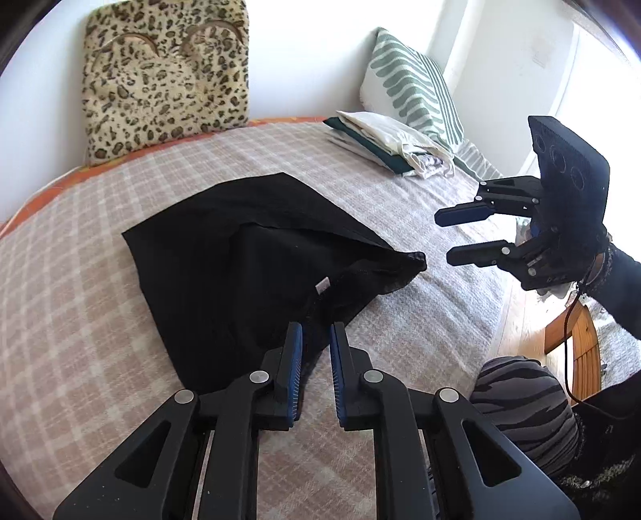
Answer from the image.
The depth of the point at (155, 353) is 147 mm.
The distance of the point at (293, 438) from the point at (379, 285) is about 142 mm.
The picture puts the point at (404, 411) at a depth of 56 mm.
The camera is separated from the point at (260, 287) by 176 mm.
